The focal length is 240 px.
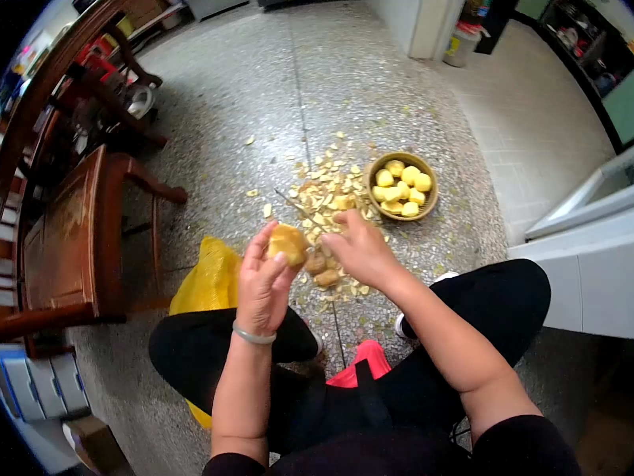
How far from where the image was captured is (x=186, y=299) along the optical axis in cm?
61.1

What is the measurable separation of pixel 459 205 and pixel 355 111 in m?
0.490

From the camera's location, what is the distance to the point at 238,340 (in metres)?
0.283

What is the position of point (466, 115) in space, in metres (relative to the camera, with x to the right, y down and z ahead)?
(0.582, -0.492, 0.740)

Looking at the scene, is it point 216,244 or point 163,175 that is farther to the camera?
point 163,175

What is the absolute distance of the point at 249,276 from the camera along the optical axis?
0.296 m

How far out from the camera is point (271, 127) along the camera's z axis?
0.814 m

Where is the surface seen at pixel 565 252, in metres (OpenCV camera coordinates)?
(0.583, 0.036, 0.344)

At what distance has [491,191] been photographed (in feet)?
2.242

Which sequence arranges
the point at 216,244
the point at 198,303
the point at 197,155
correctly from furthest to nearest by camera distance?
the point at 197,155 > the point at 216,244 > the point at 198,303

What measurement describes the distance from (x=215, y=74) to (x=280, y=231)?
3.552 ft

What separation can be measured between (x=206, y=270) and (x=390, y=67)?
1.039 meters

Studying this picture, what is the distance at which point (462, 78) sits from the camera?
31.03 inches

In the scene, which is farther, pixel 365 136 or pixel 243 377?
pixel 365 136

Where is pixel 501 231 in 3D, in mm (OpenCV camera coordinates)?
(623, -24, 652)

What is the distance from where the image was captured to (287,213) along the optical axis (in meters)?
0.744

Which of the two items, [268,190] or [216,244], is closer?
[216,244]

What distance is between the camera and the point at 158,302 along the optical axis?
0.601 meters

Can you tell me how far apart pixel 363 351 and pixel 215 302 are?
0.417 m

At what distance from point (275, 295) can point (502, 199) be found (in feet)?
2.715

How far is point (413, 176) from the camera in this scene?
2.203 ft

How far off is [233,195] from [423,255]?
0.638 m

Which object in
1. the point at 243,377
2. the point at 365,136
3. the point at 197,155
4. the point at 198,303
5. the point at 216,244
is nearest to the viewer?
the point at 243,377
